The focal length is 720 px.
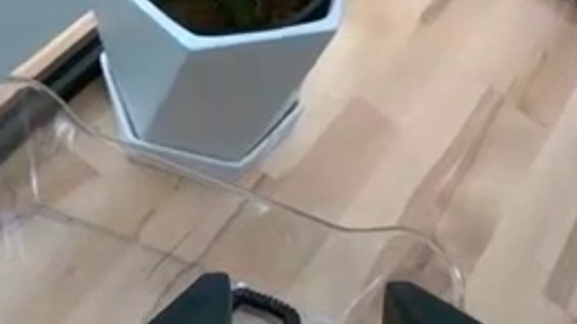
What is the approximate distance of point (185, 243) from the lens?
0.429 metres

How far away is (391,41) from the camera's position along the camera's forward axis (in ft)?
1.816

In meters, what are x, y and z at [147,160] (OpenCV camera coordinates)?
(-0.089, -0.001, 0.449)

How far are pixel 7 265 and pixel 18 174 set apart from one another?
0.060m

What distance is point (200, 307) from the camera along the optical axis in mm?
92

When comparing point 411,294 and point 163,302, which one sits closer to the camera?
point 411,294

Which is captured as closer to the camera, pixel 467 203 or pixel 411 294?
pixel 411 294

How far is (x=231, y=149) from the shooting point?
46.5 centimetres

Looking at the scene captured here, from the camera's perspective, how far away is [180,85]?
0.426 m

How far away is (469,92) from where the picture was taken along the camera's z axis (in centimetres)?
54.7

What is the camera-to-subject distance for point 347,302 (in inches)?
17.05

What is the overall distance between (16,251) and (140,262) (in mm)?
71

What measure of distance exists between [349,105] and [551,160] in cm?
15.4

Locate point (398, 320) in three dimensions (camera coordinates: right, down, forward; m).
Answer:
(0.015, 0.022, 0.098)

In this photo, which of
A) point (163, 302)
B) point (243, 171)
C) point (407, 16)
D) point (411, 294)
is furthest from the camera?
point (407, 16)

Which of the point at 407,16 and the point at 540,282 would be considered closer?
the point at 540,282

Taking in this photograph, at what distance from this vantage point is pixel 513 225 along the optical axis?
492 millimetres

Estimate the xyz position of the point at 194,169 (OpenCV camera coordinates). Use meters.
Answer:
(-0.060, 0.005, 0.450)

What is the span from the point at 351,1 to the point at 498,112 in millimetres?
140

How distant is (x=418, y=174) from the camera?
496mm

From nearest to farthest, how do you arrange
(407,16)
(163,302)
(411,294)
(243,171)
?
(411,294)
(163,302)
(243,171)
(407,16)

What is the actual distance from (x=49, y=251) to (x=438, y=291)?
0.777 ft

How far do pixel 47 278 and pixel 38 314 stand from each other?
21 mm
